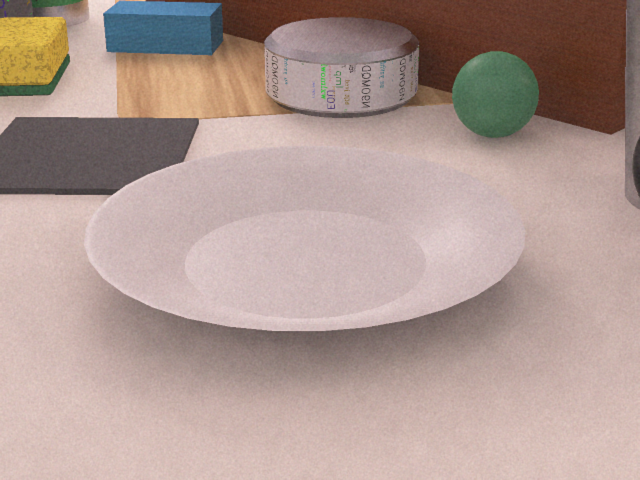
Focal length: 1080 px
<question>Not the pixel distance, the real one: how far is the plate seen at (304, 238) from the block seen at (163, 27)? Measure in m. Answer in a sentence.</question>
<answer>Between the plate seen at (304, 238) and the block seen at (163, 27), the distance is 0.297 m.</answer>
<question>From the camera, how far is the plate seen at (304, 238)? Measure in m. Answer in a sentence.</question>
<answer>The depth of the plate seen at (304, 238) is 0.429 m.</answer>
<question>Which is closest to the camera between the ball seen at (495, 94) and the block seen at (163, 27)? Answer in a sentence.</question>
<answer>Of the block seen at (163, 27) and the ball seen at (495, 94), the one nearer the lens is the ball.</answer>
